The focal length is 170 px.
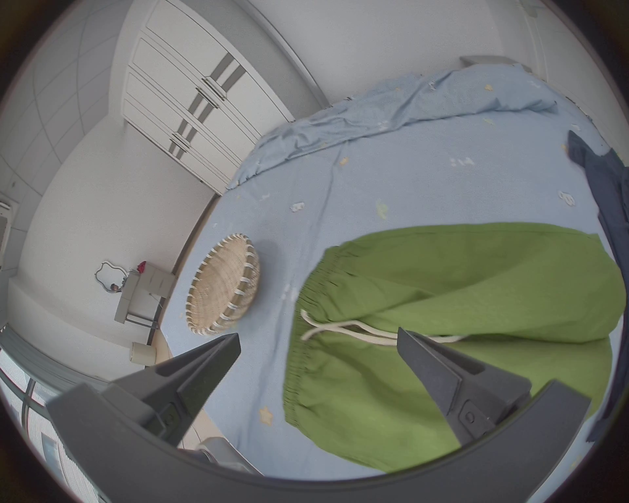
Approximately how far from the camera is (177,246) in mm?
2421

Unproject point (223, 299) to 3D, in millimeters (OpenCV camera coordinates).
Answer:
(-254, 136, 441)

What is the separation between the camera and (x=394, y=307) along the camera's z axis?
17.7cm

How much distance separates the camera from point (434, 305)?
15.3 cm

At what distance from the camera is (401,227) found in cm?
26.6

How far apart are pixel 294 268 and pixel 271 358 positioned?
18.3 centimetres

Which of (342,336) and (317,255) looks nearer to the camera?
(342,336)

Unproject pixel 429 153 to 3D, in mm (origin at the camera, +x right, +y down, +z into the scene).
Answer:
(263, -221, 299)

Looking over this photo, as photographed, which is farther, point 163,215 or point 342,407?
point 163,215

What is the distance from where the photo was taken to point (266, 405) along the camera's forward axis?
0.234 meters

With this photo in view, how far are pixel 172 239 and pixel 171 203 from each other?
59.6 cm

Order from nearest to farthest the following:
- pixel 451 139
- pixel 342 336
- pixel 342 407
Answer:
pixel 342 407, pixel 342 336, pixel 451 139

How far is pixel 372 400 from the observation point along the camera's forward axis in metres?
0.139

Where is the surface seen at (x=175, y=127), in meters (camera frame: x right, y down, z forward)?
(-1.322, -1.195, 1.115)

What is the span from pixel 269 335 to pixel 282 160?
684 millimetres

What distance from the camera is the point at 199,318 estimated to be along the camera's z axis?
386 mm

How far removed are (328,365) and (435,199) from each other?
1.035 feet

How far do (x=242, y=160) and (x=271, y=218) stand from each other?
1324 mm

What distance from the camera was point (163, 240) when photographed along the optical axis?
2211mm

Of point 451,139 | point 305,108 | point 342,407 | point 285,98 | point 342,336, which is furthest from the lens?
point 305,108

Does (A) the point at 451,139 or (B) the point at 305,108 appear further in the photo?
(B) the point at 305,108

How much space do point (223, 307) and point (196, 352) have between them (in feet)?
1.402

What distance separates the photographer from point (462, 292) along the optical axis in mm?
143
